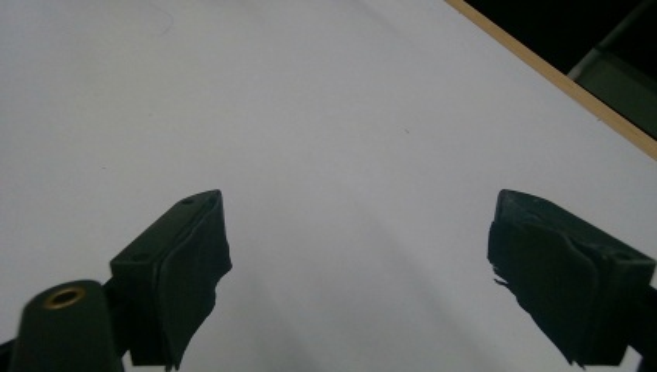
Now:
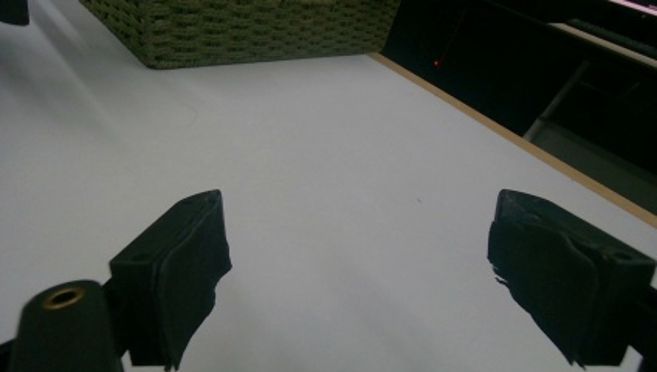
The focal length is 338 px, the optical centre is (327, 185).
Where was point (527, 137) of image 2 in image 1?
[575, 72]
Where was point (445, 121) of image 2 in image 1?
[462, 44]
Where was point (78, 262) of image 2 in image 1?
[22, 172]
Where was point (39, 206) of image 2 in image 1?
out of view
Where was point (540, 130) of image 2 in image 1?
[593, 63]
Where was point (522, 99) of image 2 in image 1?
[580, 25]
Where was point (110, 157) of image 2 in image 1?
[68, 65]
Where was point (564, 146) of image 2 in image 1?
[618, 82]
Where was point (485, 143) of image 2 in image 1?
[505, 71]
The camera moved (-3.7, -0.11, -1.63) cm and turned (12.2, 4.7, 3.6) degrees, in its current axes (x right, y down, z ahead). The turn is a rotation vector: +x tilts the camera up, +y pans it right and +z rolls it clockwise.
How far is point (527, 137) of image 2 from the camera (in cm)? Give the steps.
Same point in image 1: (575, 72)
Lens distortion: small
With the camera's turn undone = (575, 72) rotated by (-12.2, -4.7, -3.6) degrees = (520, 139)
Parallax in x = 520 - 527 = -7 px, too small to triangulate
Estimated depth: about 149.0 cm
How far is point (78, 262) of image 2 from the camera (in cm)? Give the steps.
Same point in image 1: (22, 172)
Lens distortion: small
With the camera's turn undone = (22, 172) rotated by (-12.2, -4.7, -3.6) degrees = (-38, 269)
Parallax in x = -38 - 78 = -116 px
Pixels from centre = -38 - 327 = -365 px
Depth = (focal length * move right - pixels from centre * move ahead) / parallax = (338 * (-3.7) - (-365) * (-1.63)) / (-116) = (-1250.6 - 594.95) / (-116) = -1845.55 / (-116) = 15.9 cm
